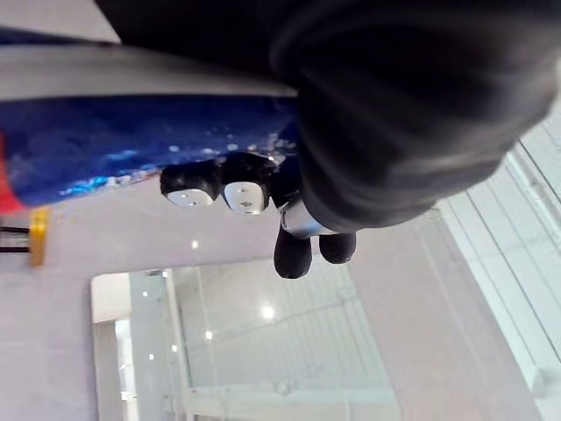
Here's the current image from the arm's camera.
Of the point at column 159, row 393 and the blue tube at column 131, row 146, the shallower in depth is the blue tube at column 131, row 146.
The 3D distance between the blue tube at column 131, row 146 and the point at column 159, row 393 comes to 0.397m.
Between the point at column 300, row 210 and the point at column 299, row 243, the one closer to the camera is the point at column 300, row 210.
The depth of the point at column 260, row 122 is 0.069m.
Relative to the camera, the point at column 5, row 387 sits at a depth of 0.262m.
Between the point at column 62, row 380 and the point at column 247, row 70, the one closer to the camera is the point at column 247, row 70.
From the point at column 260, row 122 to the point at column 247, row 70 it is 0.012m.
